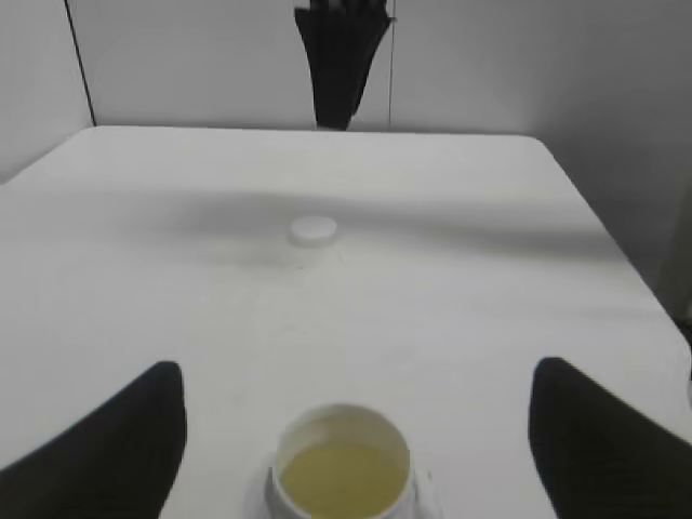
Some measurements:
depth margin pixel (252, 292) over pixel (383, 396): 82 millimetres
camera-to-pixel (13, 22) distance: 552 millimetres
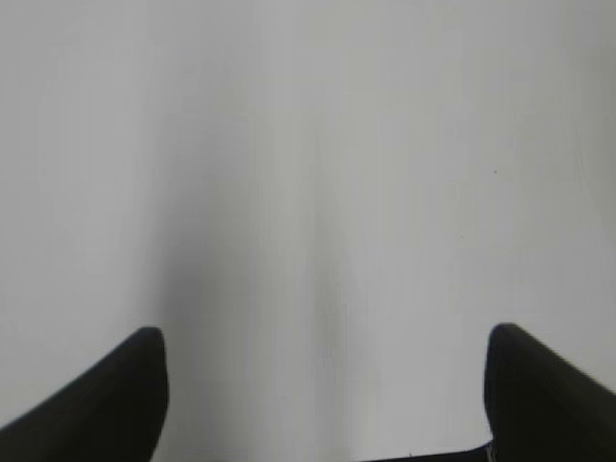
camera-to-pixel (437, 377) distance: 357 millimetres
